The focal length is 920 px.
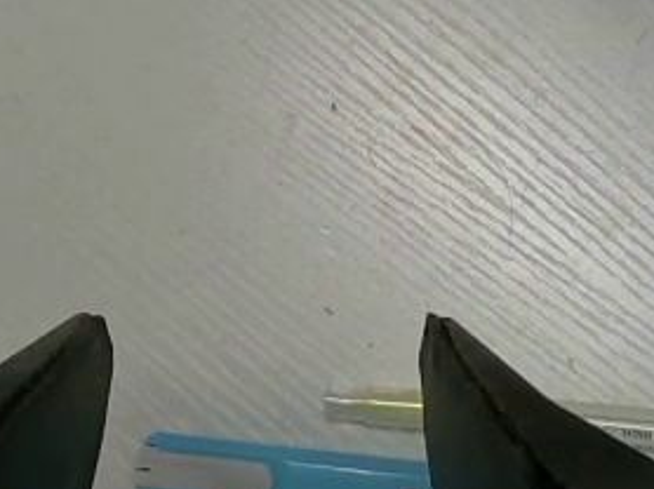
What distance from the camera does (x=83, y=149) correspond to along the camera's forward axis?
0.828 ft

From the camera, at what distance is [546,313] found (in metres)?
0.229

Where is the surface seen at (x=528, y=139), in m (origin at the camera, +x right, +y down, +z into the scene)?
(0.051, -0.027, 0.236)

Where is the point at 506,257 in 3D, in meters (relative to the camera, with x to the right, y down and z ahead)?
(0.045, 0.003, 0.232)

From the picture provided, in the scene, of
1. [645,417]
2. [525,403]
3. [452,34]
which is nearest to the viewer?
[525,403]

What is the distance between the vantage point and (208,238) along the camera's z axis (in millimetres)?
244

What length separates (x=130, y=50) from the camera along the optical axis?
25.5 centimetres

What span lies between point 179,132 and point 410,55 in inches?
2.57

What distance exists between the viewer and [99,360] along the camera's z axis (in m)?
0.144

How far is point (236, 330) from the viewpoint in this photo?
9.41 inches

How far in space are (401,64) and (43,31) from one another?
0.336 ft

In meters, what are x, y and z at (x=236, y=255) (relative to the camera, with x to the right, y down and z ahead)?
(-0.024, 0.003, 0.242)

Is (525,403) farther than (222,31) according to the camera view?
No

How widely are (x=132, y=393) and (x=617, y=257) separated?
0.128m

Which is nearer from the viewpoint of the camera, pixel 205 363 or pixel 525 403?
pixel 525 403

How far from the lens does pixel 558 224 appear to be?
0.232 meters

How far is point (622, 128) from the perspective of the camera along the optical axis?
0.233 meters

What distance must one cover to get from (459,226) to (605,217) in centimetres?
3.6

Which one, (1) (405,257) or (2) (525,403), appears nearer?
(2) (525,403)

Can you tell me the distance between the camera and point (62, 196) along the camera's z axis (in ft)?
0.825

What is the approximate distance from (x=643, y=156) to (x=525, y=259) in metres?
0.039

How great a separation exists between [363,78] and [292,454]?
99 mm

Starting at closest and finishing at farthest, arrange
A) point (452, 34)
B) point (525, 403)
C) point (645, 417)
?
point (525, 403) → point (645, 417) → point (452, 34)
